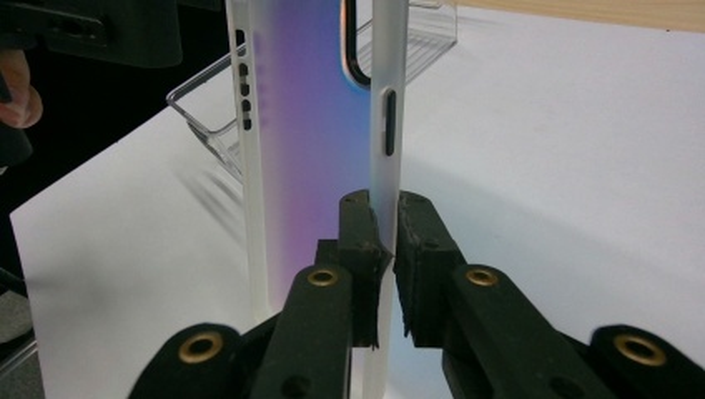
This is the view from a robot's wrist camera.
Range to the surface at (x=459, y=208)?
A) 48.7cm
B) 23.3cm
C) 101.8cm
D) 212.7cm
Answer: B
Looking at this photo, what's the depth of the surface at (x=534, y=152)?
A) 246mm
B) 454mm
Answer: A
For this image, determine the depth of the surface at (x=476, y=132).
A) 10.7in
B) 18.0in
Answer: A
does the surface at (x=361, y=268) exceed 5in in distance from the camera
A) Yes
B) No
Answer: B
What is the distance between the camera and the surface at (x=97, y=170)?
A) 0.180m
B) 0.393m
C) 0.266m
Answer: B
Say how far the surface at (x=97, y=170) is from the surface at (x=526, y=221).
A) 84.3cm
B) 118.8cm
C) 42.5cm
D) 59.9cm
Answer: C
